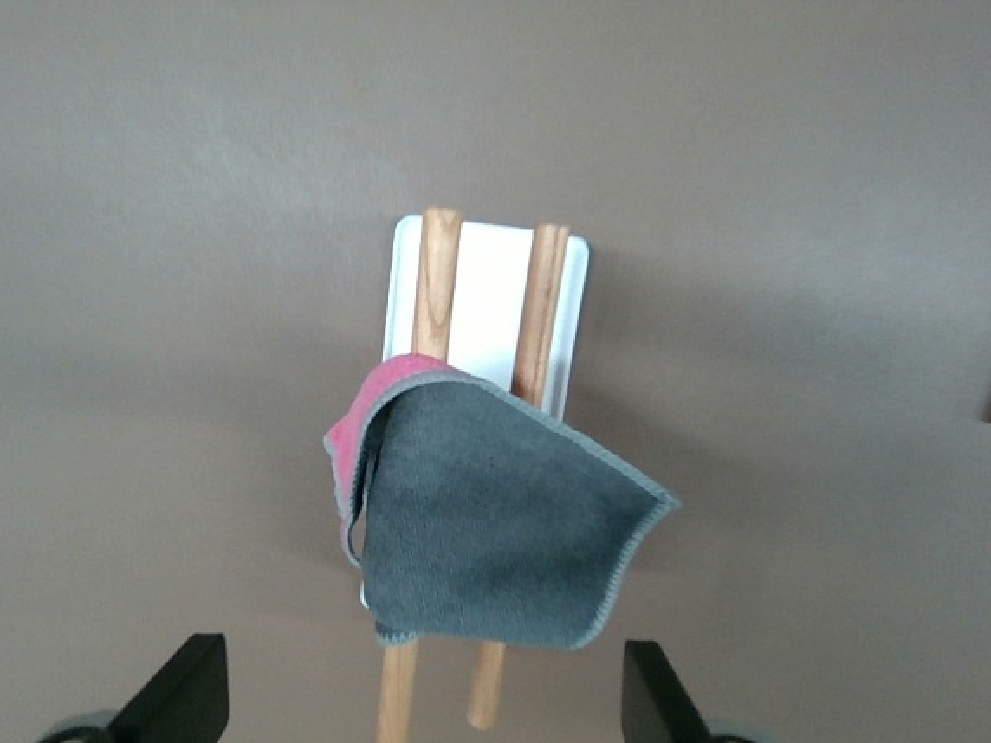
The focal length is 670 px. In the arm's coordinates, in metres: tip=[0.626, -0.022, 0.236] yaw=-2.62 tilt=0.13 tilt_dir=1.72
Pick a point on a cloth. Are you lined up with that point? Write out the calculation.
Cloth: at (508, 523)
Spot straight below the gripper: (457, 520)
Offset right in the picture ≈ 0.020 m
Offset up in the picture ≈ -0.003 m
Picture right, in the arm's axes = (cos(yaw), sin(yaw)) = (cos(-2.62), sin(-2.62)) = (-0.867, -0.498)
Picture up, in the arm's axes = (-sin(yaw), cos(yaw)) = (0.498, -0.867)
Move = offset right · picture right + offset up · picture up = 0.020 · (-0.867, -0.498) + (-0.003) · (0.498, -0.867) = (-0.019, -0.007) m
Target = tip + move = (0.626, -0.022) + (-0.019, -0.007) = (0.607, -0.029) m
Length of the move = √((-0.019)² + (-0.007)²) = 0.02025 m
Lined up (within 0.02 m)? 0.02025 ≥ 0.02, so no
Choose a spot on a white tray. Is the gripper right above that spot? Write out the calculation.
White tray: at (492, 260)
Spot straight below the gripper: (457, 520)
Offset right in the picture ≈ 0.014 m
Offset up in the picture ≈ 0.105 m
Picture right, in the arm's axes = (cos(yaw), sin(yaw)) = (cos(-2.62), sin(-2.62)) = (-0.867, -0.498)
Picture up, in the arm's axes = (-sin(yaw), cos(yaw)) = (0.498, -0.867)
Move = offset right · picture right + offset up · picture up = 0.014 · (-0.867, -0.498) + 0.105 · (0.498, -0.867) = (0.040, -0.098) m
Target = tip + move = (0.626, -0.022) + (0.040, -0.098) = (0.666, -0.120) m
Length of the move = √(0.040² + (-0.098)²) = 0.106 m
Lined up (within 0.02 m)? 0.106 ≥ 0.02, so no
